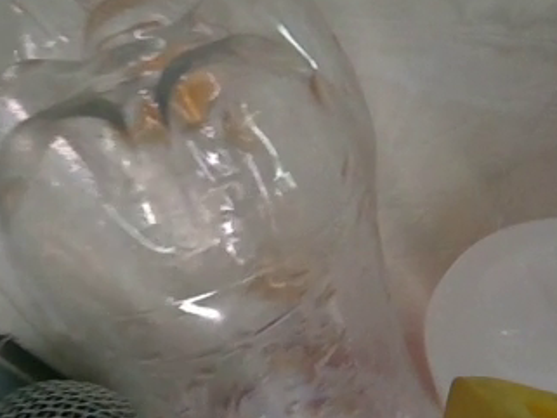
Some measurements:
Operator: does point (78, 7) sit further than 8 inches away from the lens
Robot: Nope.
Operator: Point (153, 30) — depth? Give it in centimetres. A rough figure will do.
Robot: 12
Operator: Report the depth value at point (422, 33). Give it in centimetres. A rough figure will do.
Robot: 14
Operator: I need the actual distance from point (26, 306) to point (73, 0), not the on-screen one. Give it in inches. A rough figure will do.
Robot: 3
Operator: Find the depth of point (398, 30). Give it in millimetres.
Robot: 138
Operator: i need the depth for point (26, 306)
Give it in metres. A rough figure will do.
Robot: 0.16
